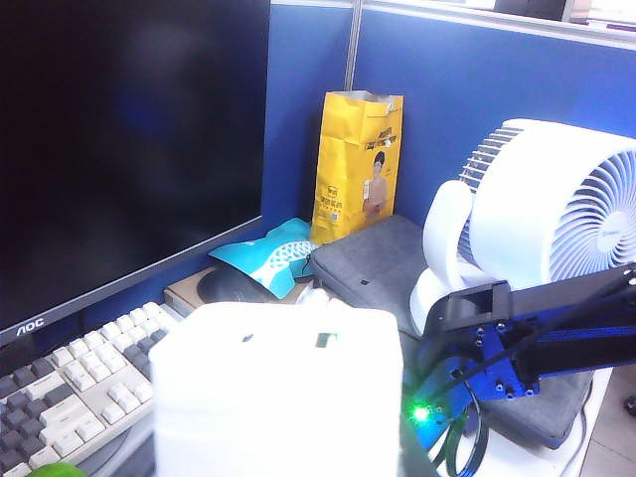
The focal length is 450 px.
the point at (311, 77) or the point at (80, 142) nearer to camera
Return JSON. -> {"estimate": "point at (80, 142)"}
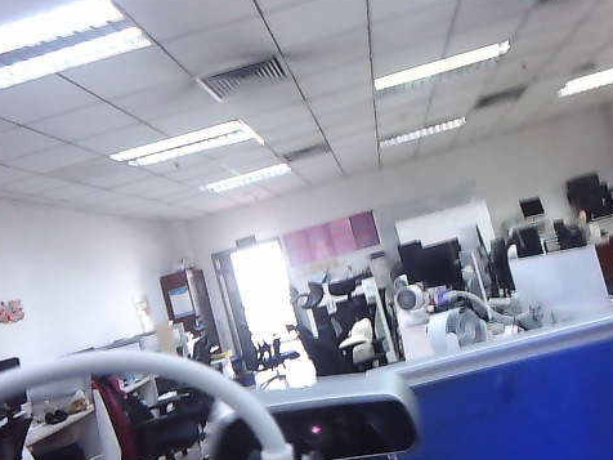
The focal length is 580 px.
the point at (596, 162) or the point at (22, 72) nearer to camera
Return JSON. -> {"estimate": "point at (22, 72)"}
